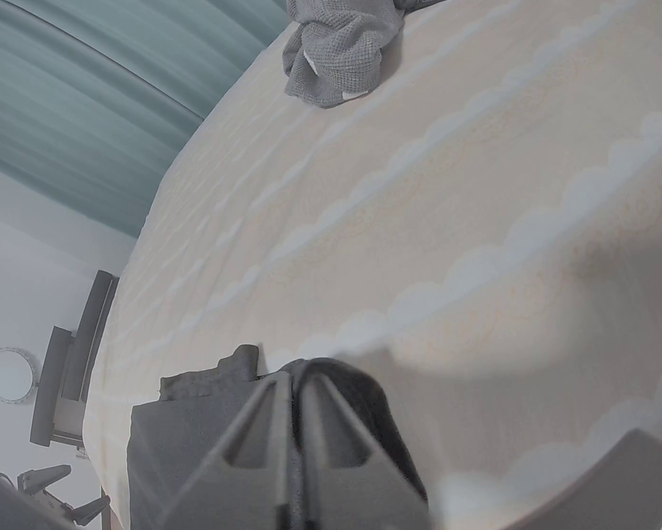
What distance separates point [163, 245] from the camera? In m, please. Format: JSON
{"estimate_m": 0.446}
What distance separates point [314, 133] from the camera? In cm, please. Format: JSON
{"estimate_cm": 21.2}
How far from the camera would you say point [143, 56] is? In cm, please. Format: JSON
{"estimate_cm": 80.1}
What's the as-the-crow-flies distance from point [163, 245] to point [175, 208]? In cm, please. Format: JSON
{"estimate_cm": 11.3}
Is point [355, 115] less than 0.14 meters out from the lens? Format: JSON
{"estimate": false}
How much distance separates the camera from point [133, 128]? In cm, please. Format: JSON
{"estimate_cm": 112.7}
